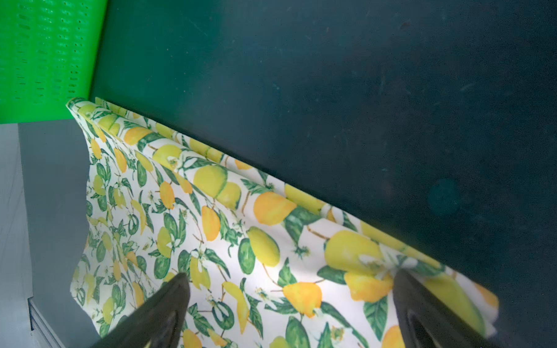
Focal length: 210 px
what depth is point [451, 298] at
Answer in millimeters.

81 mm or so.

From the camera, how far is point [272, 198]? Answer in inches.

Close to 4.9 in.

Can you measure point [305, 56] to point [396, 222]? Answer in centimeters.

That's roughly 9.5 cm.

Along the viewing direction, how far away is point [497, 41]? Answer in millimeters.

That's 73 mm.

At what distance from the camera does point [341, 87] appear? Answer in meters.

0.105 m from the camera.

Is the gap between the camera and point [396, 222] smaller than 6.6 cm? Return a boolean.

False

